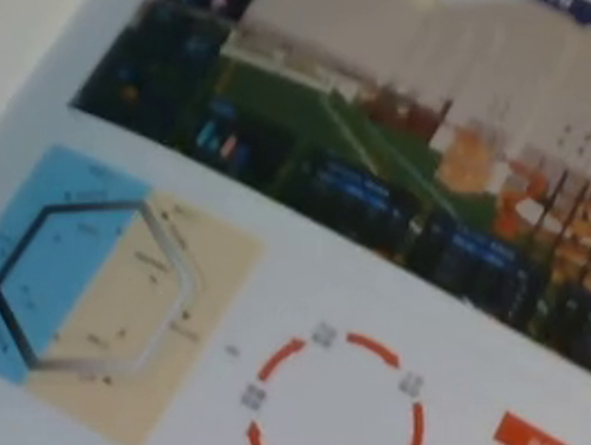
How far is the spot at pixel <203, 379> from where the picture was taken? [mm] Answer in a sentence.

The distance from the camera to the spot at pixel <203, 379> comes out to 333mm.

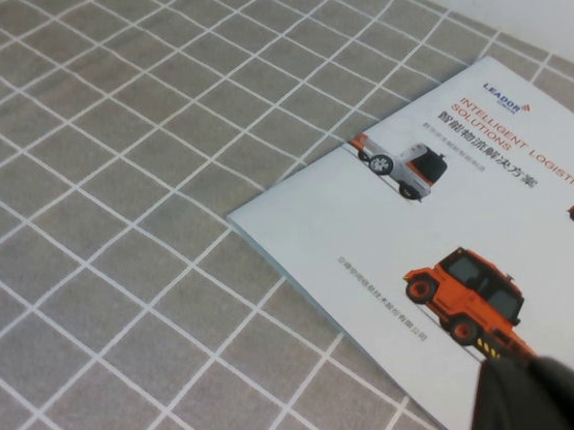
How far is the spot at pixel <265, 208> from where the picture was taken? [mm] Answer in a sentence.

The distance from the camera to the spot at pixel <265, 208> comes out to 415mm.

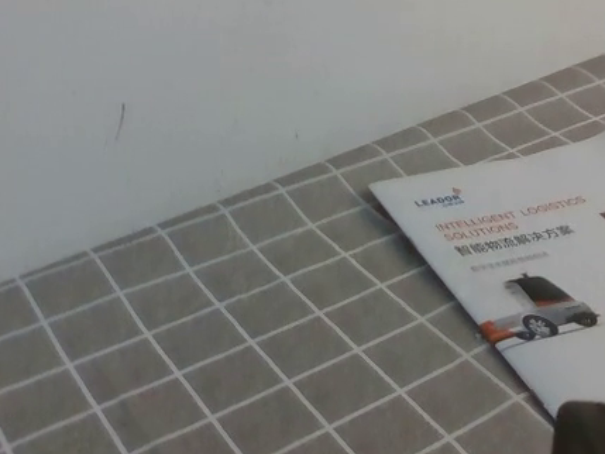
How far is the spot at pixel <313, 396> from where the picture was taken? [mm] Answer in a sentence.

The distance from the camera to the spot at pixel <313, 396> comes out to 466mm.

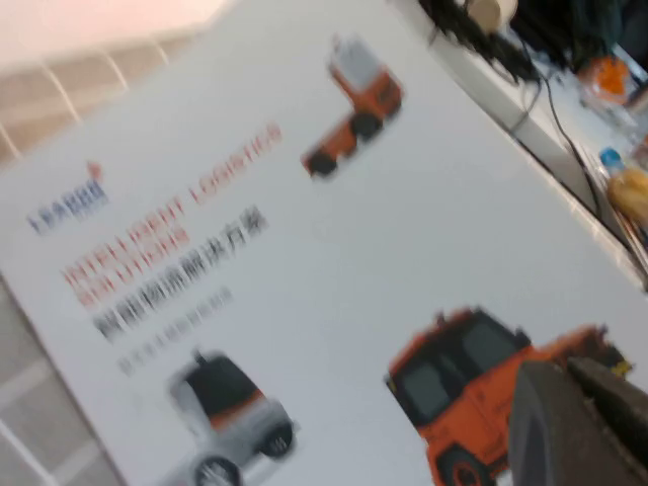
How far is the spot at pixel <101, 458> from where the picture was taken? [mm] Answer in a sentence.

The distance from the camera to the spot at pixel <101, 458> comes out to 277mm.

